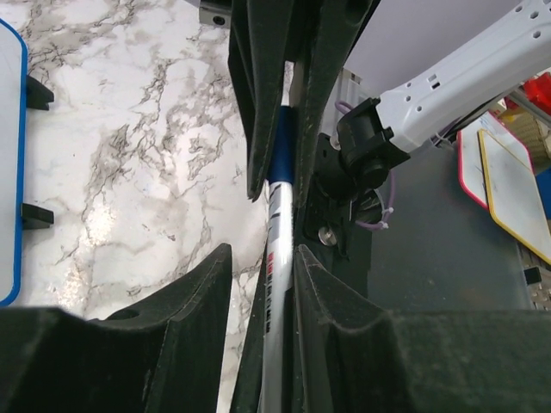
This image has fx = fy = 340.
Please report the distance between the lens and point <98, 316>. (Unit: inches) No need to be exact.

12 inches

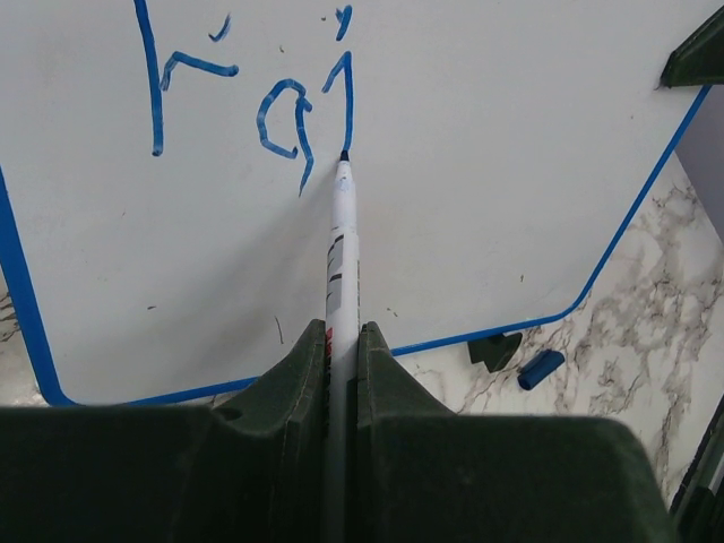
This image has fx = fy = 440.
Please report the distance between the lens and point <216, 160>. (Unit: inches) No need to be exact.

5 inches

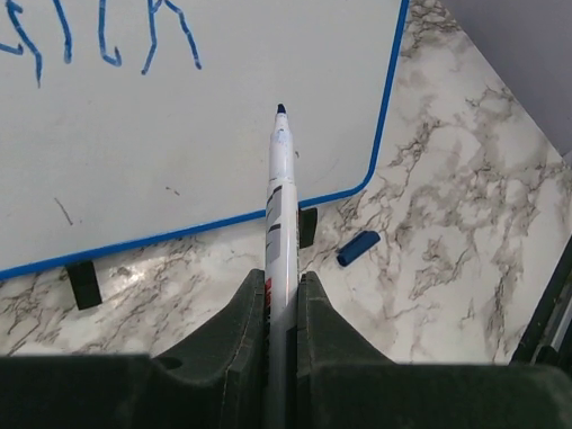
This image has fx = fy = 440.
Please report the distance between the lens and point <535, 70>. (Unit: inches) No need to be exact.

22 inches

